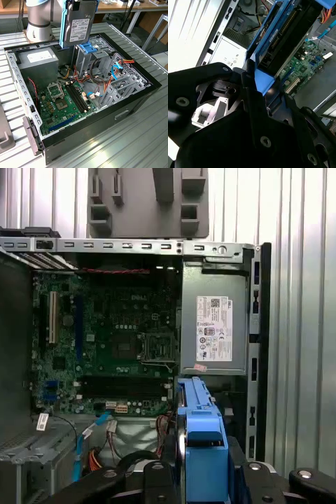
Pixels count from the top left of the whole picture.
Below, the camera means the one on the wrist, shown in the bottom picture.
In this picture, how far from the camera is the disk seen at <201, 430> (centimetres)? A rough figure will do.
Along the camera's viewing axis, the disk seen at <201, 430> is 14 cm out.

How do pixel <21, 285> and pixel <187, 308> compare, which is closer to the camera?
Looking at pixel <21, 285> and pixel <187, 308>, the camera sits closer to pixel <187, 308>.

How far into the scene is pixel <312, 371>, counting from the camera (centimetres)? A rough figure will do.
The depth of pixel <312, 371> is 48 cm.

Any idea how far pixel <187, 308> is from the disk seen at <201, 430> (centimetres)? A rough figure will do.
In the real scene, pixel <187, 308> and the disk seen at <201, 430> are separated by 21 cm, point to point.

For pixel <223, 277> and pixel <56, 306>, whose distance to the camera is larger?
Measured from the camera, the farther of pixel <223, 277> and pixel <56, 306> is pixel <56, 306>.

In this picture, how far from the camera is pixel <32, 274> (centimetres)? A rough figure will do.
Pixel <32, 274> lies at roughly 48 cm from the camera.

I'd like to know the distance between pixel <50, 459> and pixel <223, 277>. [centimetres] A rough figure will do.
Taking depth into account, pixel <50, 459> and pixel <223, 277> are 31 cm apart.

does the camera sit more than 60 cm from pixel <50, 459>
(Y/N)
N

